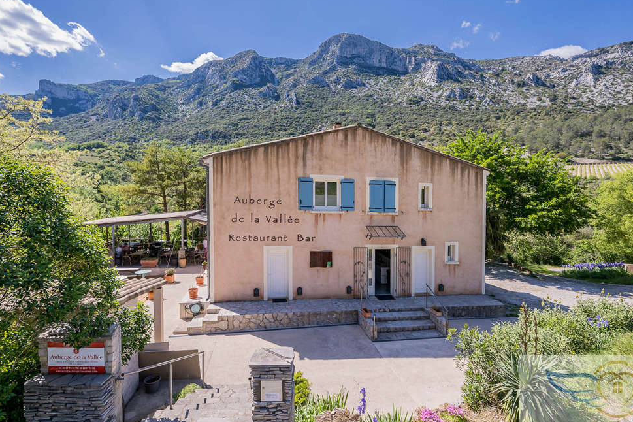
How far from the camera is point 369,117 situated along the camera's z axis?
55529mm

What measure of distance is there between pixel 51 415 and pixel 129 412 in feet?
6.35

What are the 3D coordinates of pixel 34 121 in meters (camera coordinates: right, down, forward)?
(-12.30, -3.93, 13.35)

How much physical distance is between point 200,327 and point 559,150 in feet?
213

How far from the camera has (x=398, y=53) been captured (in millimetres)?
77234

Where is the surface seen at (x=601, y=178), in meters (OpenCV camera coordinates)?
(36.05, -4.15, 37.25)

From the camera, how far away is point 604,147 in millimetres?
51741

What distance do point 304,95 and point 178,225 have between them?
47556 mm

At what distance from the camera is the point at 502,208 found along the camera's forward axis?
59.2 feet

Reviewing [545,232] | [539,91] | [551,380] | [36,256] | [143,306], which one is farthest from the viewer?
[539,91]

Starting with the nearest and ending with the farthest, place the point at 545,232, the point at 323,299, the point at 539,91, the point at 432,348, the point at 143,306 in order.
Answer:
the point at 143,306 < the point at 432,348 < the point at 323,299 < the point at 545,232 < the point at 539,91

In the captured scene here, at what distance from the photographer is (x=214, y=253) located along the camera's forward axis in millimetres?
10860

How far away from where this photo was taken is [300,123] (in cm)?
5328

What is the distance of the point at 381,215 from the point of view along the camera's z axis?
11807 millimetres

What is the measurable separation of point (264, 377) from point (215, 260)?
7.24m

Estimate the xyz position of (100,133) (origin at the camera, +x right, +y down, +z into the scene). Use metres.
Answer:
(-41.30, -14.91, 58.15)

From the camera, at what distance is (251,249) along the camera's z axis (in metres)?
11.1

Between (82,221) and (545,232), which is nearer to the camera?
(82,221)

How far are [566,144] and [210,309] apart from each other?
66.5m

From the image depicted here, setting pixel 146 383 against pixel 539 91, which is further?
pixel 539 91

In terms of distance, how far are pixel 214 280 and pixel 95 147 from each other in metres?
54.3

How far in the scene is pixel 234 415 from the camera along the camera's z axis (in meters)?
5.42

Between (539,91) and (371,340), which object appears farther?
(539,91)
